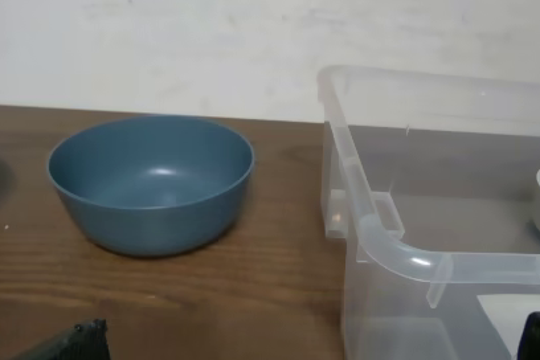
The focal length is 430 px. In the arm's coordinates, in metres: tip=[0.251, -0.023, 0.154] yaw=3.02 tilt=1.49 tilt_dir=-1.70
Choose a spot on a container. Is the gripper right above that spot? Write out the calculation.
Container: pixel (401, 252)
Where the gripper would land: below the image
Offset right in the image: about 0.045 m
Offset up in the image: about 0.077 m
Image right, in the arm's axes = (cos(yaw), sin(yaw)) = (cos(3.02), sin(3.02)) = (-0.993, 0.121)
Image up, in the arm's axes = (-sin(yaw), cos(yaw)) = (-0.121, -0.993)
Move = offset right * image right + offset up * image up = 0.045 * (-0.993, 0.121) + 0.077 * (-0.121, -0.993) = (-0.054, -0.071) m
Goal = tip + move = (0.251, -0.023) + (-0.054, -0.071) = (0.197, -0.094) m
Length of the move = sqrt((-0.054)^2 + (-0.071)^2) = 0.089 m
Lined up (within 0.02 m)? 0.089 >= 0.02, so no
